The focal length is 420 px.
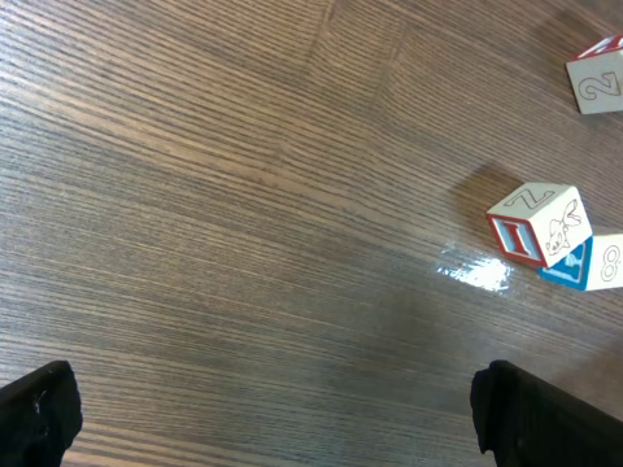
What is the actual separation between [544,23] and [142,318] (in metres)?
0.245

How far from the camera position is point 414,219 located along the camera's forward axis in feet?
0.710

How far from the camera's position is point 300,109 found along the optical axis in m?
0.187

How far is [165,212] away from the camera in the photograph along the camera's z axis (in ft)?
0.574

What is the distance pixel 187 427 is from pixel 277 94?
159 mm

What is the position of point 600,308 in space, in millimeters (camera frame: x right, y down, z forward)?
(180, 47, 273)

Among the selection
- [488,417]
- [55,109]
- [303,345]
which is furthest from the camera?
[303,345]

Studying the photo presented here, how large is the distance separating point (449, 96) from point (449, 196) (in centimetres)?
4.9

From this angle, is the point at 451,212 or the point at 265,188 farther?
the point at 451,212

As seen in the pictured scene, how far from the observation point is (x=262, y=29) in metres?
0.176

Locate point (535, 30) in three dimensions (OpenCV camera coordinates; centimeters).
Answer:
(11.4, -10.4, 22.1)

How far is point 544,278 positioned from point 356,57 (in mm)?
167

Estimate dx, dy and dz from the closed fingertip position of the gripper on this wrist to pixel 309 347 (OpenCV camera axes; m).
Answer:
(0.006, 0.022, 0.114)

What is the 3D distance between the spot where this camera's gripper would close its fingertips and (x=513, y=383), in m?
0.049

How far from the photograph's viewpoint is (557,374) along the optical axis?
0.271 m

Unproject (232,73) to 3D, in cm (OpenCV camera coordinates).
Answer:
(-3.3, -6.7, 17.5)

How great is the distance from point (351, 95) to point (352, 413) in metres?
0.161

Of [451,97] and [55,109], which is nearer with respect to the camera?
[55,109]

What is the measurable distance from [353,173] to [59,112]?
12.7 centimetres

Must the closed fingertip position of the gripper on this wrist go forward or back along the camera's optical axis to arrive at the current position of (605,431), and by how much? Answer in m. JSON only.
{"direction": "back", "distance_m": 0.028}

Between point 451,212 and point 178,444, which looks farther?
point 451,212

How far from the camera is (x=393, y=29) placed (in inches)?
7.69

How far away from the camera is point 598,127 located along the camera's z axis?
0.247m

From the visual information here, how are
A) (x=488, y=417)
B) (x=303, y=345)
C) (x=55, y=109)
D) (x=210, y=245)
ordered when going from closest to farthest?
(x=488, y=417), (x=55, y=109), (x=210, y=245), (x=303, y=345)

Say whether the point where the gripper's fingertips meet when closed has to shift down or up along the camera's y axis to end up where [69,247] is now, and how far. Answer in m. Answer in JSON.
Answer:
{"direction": "up", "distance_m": 0.028}

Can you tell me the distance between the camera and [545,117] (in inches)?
9.17

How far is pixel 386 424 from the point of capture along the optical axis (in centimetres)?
23.3
